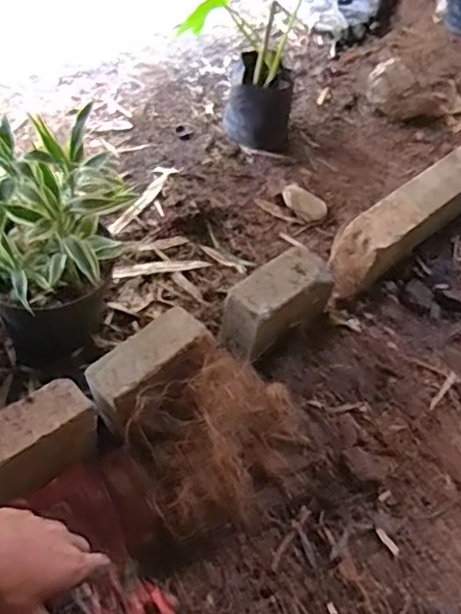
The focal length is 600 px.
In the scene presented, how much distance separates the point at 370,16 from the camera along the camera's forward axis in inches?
65.70

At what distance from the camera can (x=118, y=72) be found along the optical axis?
1.413m

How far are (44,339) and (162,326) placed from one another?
0.738 feet

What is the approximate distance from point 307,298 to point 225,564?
392mm

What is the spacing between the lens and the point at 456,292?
112.5cm

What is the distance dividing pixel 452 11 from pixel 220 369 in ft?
4.644

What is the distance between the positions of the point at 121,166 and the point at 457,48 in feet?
3.475

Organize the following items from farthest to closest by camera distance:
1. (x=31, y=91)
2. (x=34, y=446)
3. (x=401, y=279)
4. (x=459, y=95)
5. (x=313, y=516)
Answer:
(x=459, y=95)
(x=31, y=91)
(x=401, y=279)
(x=313, y=516)
(x=34, y=446)

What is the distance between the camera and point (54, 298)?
2.795 feet

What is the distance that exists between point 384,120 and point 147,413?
3.242ft

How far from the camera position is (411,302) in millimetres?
1105

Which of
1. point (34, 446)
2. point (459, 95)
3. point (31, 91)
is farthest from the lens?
point (459, 95)

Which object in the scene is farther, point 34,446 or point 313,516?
point 313,516

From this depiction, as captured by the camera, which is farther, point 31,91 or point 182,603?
point 31,91

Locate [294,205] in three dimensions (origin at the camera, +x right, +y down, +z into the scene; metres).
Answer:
(0.123, -0.205, 1.198)

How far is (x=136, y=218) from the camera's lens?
1.158 meters

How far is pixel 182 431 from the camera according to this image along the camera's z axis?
0.814 metres

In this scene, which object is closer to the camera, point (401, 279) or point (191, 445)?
point (191, 445)

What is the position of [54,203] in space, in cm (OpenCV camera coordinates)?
(-22.7, -13.5, 75.5)

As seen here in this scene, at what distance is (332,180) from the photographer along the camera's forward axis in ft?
4.300

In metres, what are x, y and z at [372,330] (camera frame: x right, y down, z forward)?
(0.241, 0.037, 1.068)

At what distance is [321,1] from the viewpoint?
1621mm

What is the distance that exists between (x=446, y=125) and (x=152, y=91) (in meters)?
0.706
